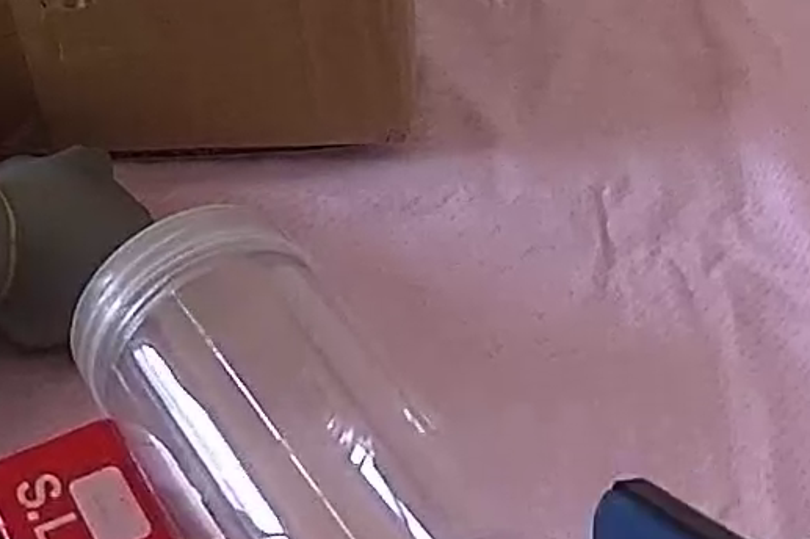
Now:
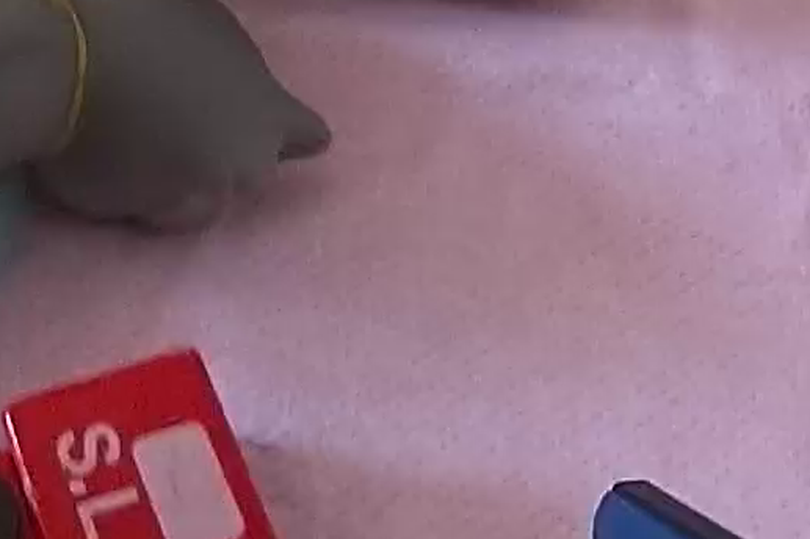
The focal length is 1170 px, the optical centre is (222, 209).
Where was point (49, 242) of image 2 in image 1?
[7, 371]
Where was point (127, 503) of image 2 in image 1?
[68, 522]
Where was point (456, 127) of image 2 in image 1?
[309, 253]
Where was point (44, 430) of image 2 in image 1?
[7, 482]
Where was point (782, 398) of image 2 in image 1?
[578, 416]
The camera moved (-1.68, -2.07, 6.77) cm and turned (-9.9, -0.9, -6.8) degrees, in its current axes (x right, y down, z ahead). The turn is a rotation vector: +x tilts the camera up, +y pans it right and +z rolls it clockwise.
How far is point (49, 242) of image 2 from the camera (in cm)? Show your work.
In image 1: (7, 371)
Lens distortion: small
Corrected for the turn = (7, 371) rotated by (9.9, 0.9, 6.8) degrees = (22, 143)
Parallax in y = 143 − 242 = -99 px
Pixels from centre = 143 − 209 = -66 px
Depth = (focal length × move down − pixels from centre × move ahead) ÷ parallax = (1170 × (-2.07) − (-66) × 6.77) ÷ (-99) = (-2421.9 − (-446.82)) ÷ (-99) = -1975.08 ÷ (-99) = 20.0 cm
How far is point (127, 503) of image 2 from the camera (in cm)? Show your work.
In image 1: (68, 522)
Lens distortion: too large to triangulate
Depth by eye ≈ 14.9 cm
